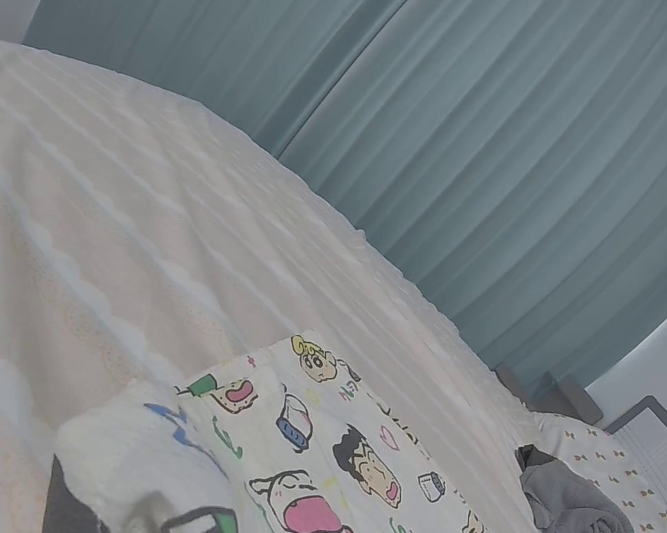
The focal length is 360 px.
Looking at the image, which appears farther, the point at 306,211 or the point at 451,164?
the point at 451,164

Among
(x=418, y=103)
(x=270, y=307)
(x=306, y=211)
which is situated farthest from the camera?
(x=418, y=103)

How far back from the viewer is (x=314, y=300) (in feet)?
1.26

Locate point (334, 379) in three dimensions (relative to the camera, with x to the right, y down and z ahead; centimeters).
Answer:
(0.3, 8.8, 27.8)

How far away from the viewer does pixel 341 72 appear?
1381mm

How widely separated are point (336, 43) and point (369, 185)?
56.7 cm

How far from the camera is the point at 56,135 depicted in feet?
0.89

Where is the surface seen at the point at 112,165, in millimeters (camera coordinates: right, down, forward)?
(-199, -107, 299)

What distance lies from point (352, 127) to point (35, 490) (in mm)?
1491

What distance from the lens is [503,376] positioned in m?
1.54

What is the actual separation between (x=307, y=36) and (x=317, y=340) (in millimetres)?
1433

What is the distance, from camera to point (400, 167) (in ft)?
4.71

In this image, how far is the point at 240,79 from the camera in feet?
4.59

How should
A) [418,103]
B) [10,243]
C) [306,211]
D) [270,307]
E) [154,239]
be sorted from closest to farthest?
[10,243] < [154,239] < [270,307] < [306,211] < [418,103]

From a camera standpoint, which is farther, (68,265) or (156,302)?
(156,302)

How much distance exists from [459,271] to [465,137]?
20.18 inches

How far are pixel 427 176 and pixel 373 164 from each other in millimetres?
210

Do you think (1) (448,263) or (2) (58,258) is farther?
(1) (448,263)

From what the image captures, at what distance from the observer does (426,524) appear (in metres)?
0.21

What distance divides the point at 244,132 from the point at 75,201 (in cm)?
133.8

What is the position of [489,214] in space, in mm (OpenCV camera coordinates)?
(611, -217, 1443)

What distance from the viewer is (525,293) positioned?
1.49m

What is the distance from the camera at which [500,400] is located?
35.90 inches
